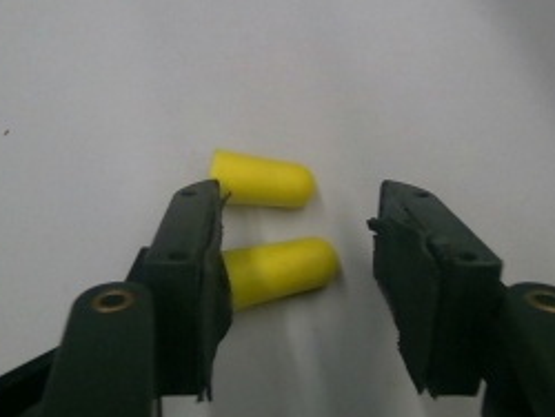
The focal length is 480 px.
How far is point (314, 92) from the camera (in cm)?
13.7
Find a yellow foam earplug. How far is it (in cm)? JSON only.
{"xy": [285, 269], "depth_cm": 10.7}
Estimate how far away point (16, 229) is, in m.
0.12
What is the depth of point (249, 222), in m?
0.12
